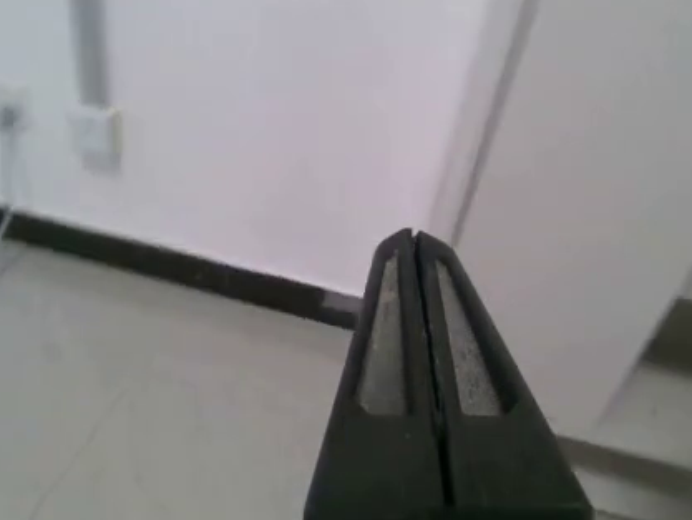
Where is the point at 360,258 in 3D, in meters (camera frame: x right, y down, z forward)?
(0.025, -0.002, 0.972)

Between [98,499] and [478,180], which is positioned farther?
[98,499]

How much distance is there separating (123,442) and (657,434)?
79.8cm

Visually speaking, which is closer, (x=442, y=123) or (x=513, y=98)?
(x=513, y=98)

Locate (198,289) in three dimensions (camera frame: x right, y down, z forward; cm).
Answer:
(-29.0, 5.9, 105.5)

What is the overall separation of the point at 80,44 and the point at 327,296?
583 millimetres

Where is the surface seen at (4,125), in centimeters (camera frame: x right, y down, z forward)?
(-60.1, -23.6, 95.7)

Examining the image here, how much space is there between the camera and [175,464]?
0.764 meters

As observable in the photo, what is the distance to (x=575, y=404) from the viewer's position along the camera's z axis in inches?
28.03

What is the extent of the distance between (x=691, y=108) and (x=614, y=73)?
0.279 feet

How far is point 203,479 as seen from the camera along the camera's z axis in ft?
2.471

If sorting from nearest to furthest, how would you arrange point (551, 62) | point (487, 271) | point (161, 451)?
point (551, 62)
point (487, 271)
point (161, 451)

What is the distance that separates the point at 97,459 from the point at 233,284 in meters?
0.393

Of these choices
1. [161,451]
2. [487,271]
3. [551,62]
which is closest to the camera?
[551,62]

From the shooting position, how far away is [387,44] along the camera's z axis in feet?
2.634

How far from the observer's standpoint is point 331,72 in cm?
83.6

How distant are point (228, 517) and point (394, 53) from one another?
702 mm

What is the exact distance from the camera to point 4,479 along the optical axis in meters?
0.704

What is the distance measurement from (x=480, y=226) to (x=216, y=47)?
0.521m

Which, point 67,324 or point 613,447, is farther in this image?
point 67,324

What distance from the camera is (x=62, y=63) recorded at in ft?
2.946

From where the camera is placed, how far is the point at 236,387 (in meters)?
0.888

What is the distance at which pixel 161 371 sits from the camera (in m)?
0.889
